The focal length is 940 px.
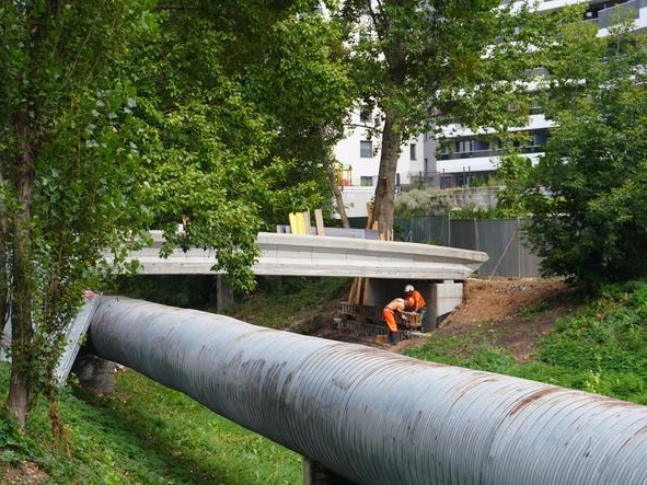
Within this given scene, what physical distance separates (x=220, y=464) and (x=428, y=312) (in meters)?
12.1

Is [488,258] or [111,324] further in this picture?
[488,258]

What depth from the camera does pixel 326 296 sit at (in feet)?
98.8

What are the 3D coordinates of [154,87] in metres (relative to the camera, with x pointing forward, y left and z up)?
(18.03, 3.24, 2.99)

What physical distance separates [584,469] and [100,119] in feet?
19.0

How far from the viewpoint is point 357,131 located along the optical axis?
54600 mm

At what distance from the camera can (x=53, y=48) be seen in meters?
9.25

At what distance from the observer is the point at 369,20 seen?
95.2 ft

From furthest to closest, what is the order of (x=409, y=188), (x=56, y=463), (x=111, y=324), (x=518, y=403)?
(x=409, y=188)
(x=111, y=324)
(x=56, y=463)
(x=518, y=403)

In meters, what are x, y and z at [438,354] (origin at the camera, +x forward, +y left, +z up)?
(19.37, -2.36, -2.30)

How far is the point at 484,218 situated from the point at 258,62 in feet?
35.8

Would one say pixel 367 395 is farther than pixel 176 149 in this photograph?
No

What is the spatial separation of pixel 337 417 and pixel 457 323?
14709 millimetres

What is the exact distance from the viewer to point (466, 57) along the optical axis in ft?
81.8

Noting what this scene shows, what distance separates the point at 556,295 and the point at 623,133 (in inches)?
150

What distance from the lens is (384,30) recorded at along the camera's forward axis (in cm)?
2612

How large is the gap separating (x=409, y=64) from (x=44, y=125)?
722 inches

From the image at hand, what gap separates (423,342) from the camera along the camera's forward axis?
21413 millimetres

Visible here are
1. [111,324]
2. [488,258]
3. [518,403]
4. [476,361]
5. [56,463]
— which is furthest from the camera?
[488,258]

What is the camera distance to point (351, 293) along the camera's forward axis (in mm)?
26532

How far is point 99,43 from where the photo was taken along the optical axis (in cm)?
950

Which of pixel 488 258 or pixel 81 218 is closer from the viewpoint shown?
pixel 81 218

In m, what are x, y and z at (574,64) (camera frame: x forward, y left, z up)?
(29.78, -7.91, 5.63)
